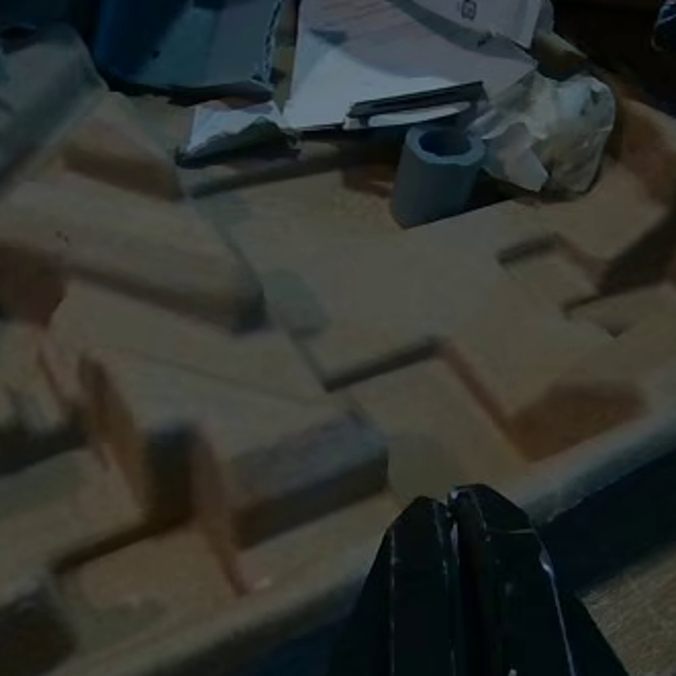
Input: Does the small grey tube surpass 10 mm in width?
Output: yes
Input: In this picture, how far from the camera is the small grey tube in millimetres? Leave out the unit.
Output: 276
